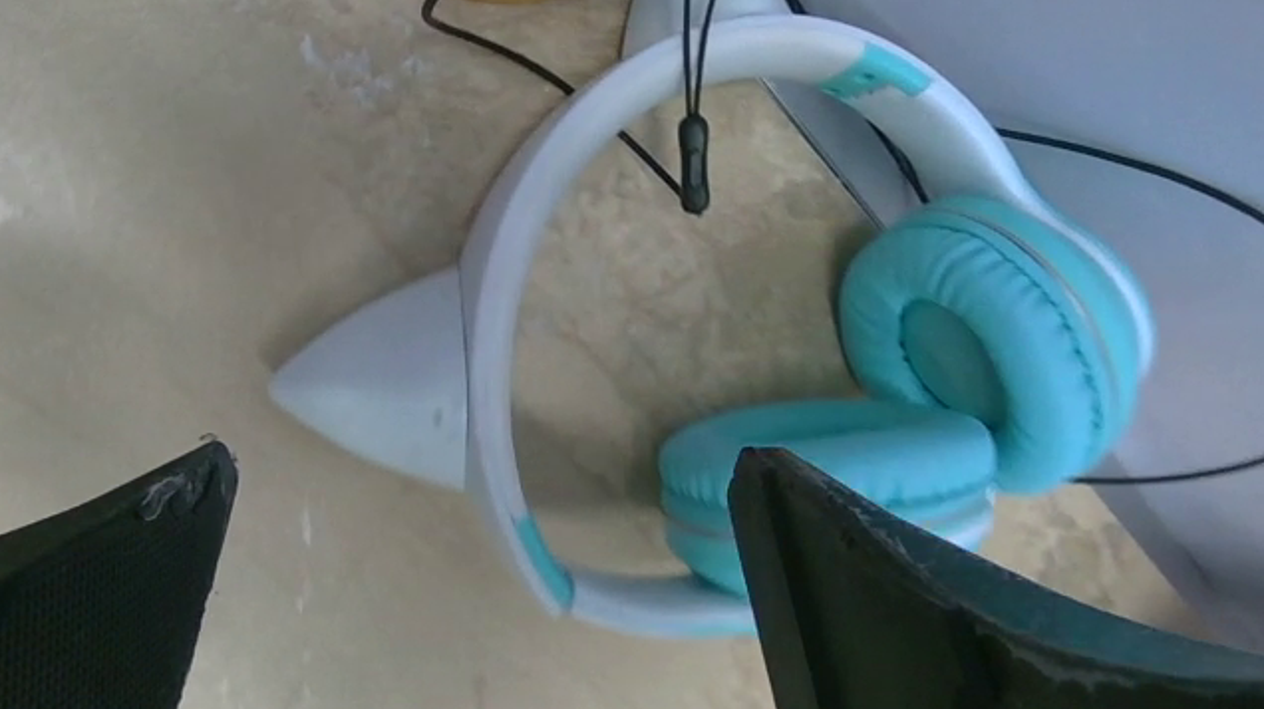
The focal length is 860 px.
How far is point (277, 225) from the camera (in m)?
0.198
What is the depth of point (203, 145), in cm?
18.9
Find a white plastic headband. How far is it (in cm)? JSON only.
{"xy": [809, 50], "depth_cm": 21.7}
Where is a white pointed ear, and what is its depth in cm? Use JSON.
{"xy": [372, 384], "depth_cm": 19.2}
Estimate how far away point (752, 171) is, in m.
0.254
